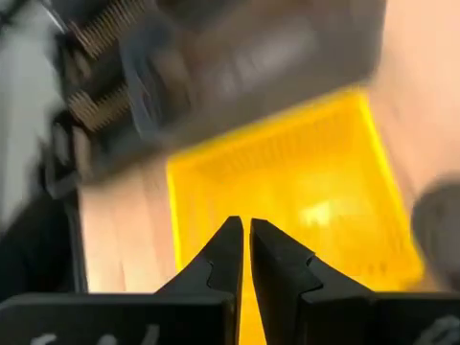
Left/right offset of the yellow basket at (298, 192) with respect to the end effector? Give it in cm. Use signs: + is left.
-5.2
Is the yellow basket at (298, 192) still farther away than 8 cm along the line the tool tip is pointing? Reply YES or NO.
YES
